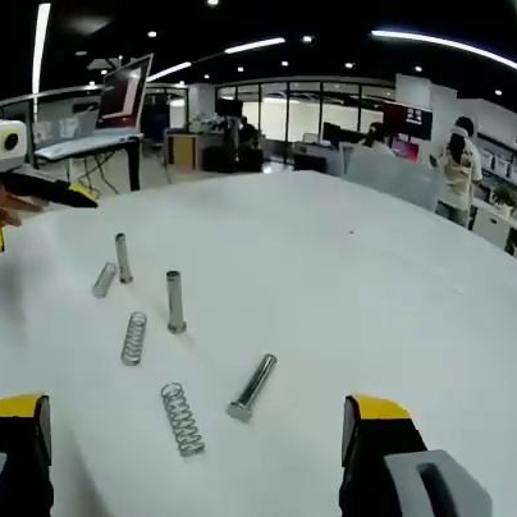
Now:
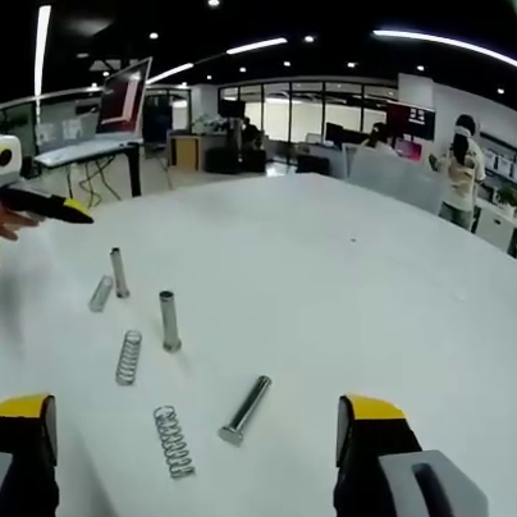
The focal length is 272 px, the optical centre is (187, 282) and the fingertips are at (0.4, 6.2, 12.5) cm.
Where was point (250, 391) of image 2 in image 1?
[256, 369]
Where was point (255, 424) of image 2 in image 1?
[262, 401]
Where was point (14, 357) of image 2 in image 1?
[16, 343]
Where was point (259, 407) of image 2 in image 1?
[265, 385]
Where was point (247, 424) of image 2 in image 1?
[255, 400]
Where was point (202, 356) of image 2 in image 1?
[207, 338]
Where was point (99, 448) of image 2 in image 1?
[104, 429]
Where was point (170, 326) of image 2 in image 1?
[176, 308]
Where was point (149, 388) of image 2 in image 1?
[154, 368]
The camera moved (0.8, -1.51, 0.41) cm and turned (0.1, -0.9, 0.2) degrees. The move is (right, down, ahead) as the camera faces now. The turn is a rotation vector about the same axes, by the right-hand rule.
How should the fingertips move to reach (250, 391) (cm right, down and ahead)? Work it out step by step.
In image 1: (256, 369)
Lens distortion: too large to triangulate
Estimated depth ≈ 19.0 cm
Right of the camera ≈ 4.7 cm
Down from the camera ≈ 8.2 cm
From the fingertips = (right, down, depth) − fingertips = (4.7, 8.2, 19.0) − (0.4, 6.2, 12.5) = (4.3, 2.0, 6.5) cm
Between the fingers? no
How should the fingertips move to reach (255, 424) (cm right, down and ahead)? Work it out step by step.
In image 1: (262, 401)
Lens distortion: too large to triangulate
Estimated depth ≈ 16.8 cm
Right of the camera ≈ 4.7 cm
Down from the camera ≈ 9.9 cm
From the fingertips = (right, down, depth) − fingertips = (4.7, 9.9, 16.8) − (0.4, 6.2, 12.5) = (4.3, 3.7, 4.3) cm
Between the fingers? no
